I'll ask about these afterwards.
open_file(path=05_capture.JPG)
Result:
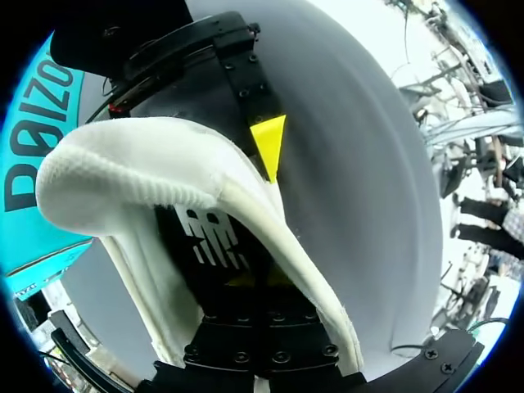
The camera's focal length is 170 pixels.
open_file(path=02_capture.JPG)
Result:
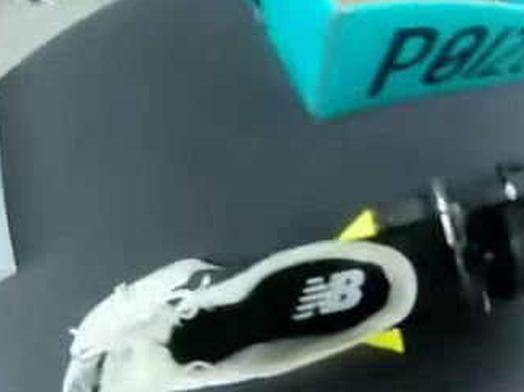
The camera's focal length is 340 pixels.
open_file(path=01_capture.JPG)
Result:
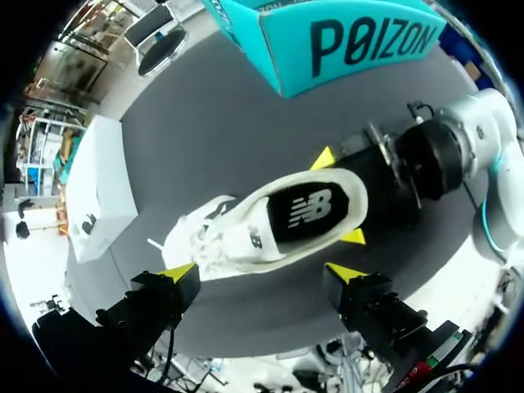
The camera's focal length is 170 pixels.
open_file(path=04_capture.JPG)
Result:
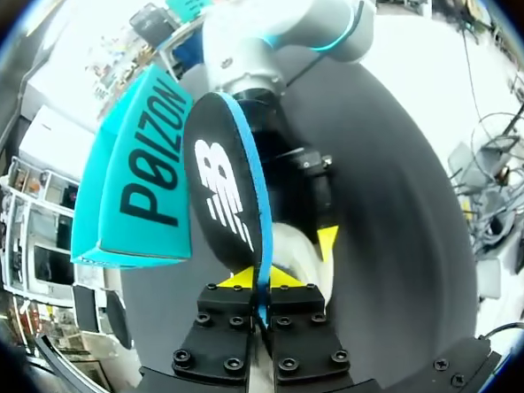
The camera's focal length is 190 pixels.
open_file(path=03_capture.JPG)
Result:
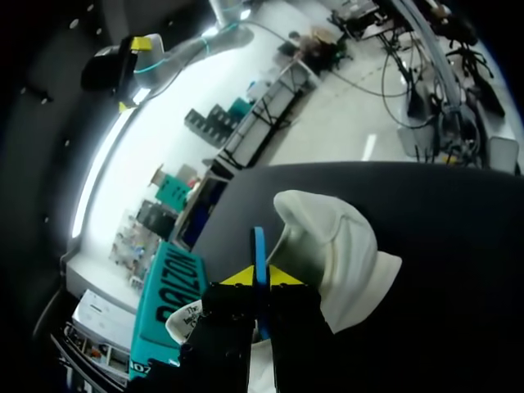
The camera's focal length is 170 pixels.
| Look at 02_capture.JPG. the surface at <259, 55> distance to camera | 35.5 centimetres. |
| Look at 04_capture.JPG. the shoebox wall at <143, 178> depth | 23.3 centimetres. |
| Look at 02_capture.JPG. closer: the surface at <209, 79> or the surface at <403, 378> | The surface at <403, 378>. |
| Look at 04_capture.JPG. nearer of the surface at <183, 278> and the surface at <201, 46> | The surface at <183, 278>. |
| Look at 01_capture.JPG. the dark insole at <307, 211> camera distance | 19.4 centimetres. |
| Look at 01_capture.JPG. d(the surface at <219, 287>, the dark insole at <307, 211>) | 19.9 centimetres. |
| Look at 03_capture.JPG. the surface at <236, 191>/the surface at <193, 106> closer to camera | The surface at <236, 191>. |
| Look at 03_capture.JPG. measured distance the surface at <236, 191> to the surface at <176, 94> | 292.1 centimetres. |
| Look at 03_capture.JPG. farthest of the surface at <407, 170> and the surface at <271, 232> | The surface at <271, 232>. |
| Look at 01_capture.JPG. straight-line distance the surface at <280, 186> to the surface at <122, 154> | 41.1 centimetres. |
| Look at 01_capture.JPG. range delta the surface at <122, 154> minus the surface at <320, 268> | 8.7 centimetres. |
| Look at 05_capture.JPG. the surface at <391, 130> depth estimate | 12.9 centimetres. |
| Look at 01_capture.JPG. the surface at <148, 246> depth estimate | 30.5 centimetres. |
